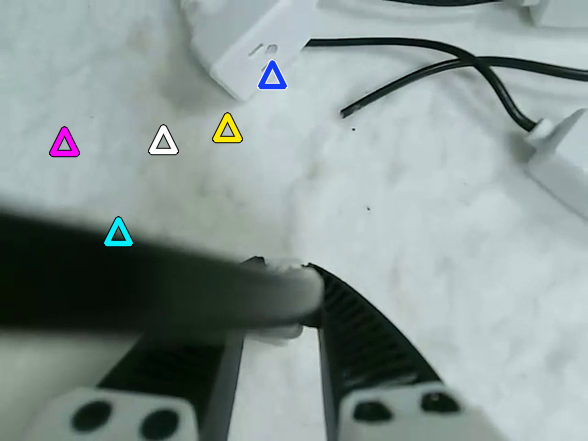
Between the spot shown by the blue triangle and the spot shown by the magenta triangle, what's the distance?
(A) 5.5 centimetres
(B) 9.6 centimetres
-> (B)
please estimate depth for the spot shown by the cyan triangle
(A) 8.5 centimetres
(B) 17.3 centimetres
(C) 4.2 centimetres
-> (B)
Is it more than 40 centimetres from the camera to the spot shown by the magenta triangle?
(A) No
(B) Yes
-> (A)
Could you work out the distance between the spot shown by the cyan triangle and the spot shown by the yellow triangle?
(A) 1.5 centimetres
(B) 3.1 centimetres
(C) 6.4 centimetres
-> (C)
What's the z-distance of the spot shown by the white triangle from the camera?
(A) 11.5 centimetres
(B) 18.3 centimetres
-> (B)
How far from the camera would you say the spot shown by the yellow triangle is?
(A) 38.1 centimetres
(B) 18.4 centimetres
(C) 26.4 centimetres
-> (B)
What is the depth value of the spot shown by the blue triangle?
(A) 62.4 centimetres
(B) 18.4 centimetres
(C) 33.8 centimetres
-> (B)
